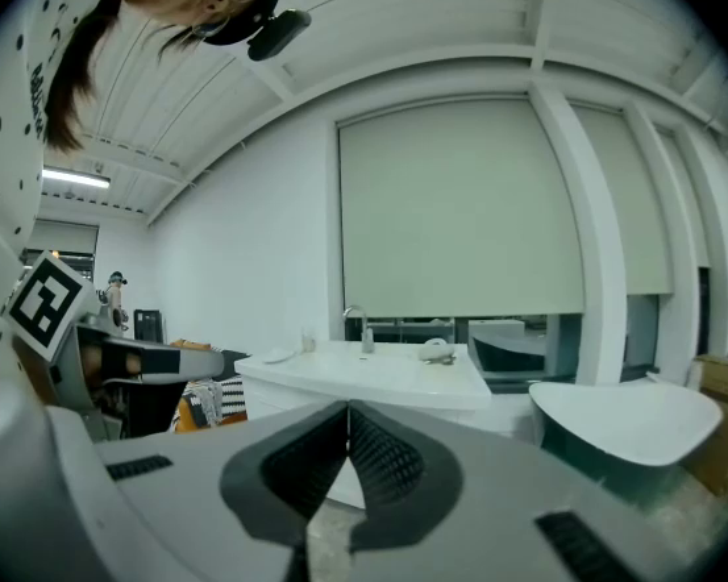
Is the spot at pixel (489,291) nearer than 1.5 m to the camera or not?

yes

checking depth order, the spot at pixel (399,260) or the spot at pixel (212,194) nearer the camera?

the spot at pixel (399,260)

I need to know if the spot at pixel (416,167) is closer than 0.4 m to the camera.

no

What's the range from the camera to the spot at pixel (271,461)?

0.051 m

